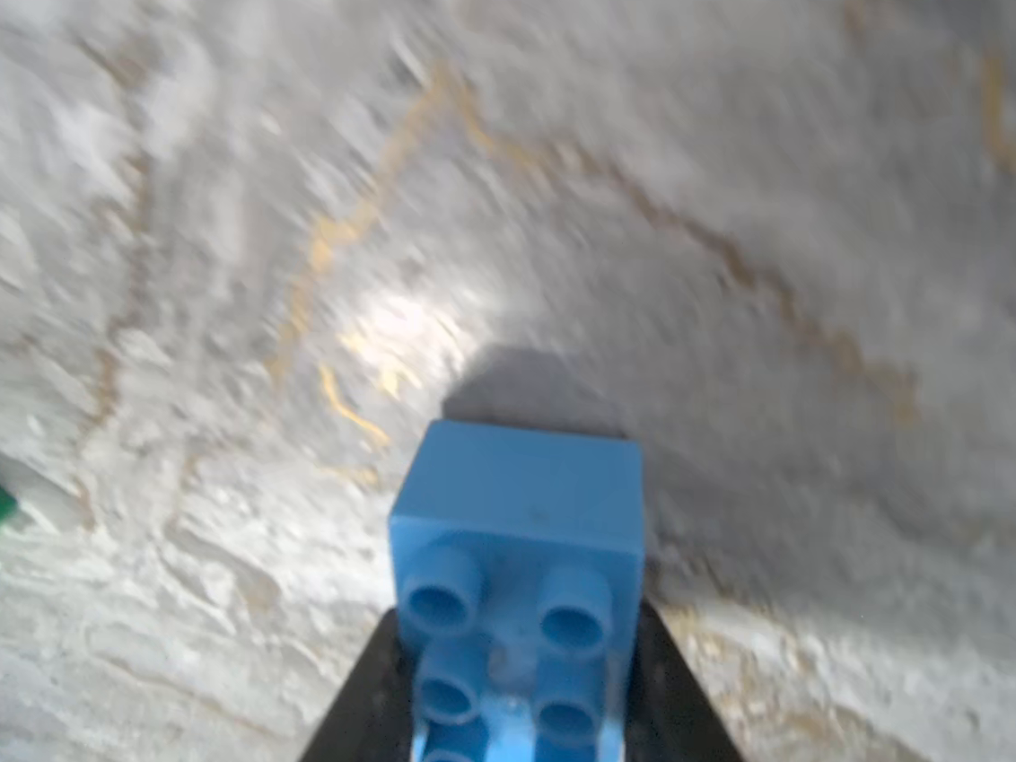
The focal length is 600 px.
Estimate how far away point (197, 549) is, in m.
0.116
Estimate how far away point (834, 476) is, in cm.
8.7
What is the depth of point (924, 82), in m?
0.067
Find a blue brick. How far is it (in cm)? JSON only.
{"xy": [517, 521], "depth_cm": 7.6}
